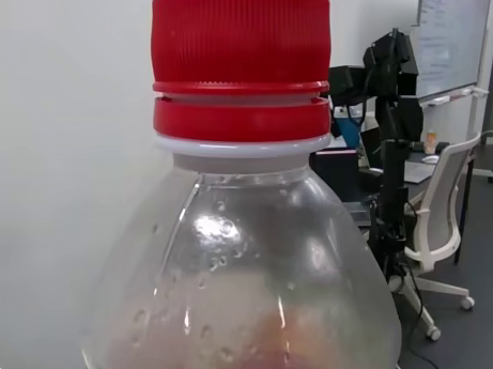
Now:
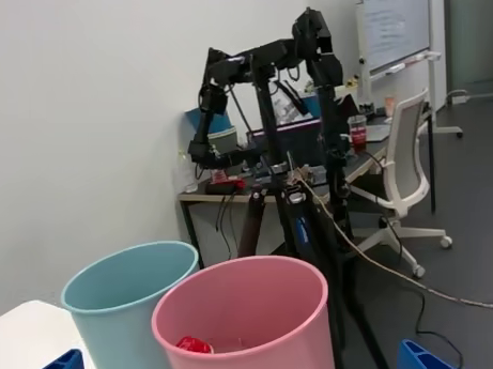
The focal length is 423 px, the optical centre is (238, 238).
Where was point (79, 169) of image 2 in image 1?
[74, 165]
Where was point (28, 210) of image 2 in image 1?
[5, 204]
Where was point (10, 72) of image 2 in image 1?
[7, 41]
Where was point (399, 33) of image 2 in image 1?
[449, 64]
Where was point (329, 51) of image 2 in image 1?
[412, 94]
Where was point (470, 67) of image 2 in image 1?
out of view
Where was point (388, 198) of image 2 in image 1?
[416, 248]
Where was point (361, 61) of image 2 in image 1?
hidden
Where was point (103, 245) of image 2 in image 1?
[88, 253]
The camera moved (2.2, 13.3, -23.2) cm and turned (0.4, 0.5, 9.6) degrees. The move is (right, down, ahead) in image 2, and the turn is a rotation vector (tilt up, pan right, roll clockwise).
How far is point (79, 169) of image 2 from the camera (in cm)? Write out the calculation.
Match in image 1: (74, 165)
Lens distortion: small
Without the rotation = (74, 165) rotated by (-0.4, -0.5, -9.6) degrees = (60, 197)
Disparity in y = 197 - 169 = 28 px
Pixels from centre = 197 - 238 = -41 px
Depth = (focal length * move down - pixels from centre * move ahead) / disparity = (423 * 13.3 - (-41) * (-23.2)) / 28 = (5625.9 - 951.2) / 28 = 4674.7 / 28 = 167.0 cm
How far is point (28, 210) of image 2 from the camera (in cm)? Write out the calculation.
Match in image 1: (5, 204)
Lens distortion: small
Without the rotation = (5, 204) rotated by (-0.4, -0.5, -9.6) degrees = (-2, 247)
Disparity in y = 247 - 210 = 37 px
Pixels from centre = 247 - 238 = 9 px
Depth = (focal length * move down - pixels from centre * move ahead) / disparity = (423 * 13.3 - 9 * (-23.2)) / 37 = (5625.9 - (-208.8)) / 37 = 5834.7 / 37 = 157.7 cm
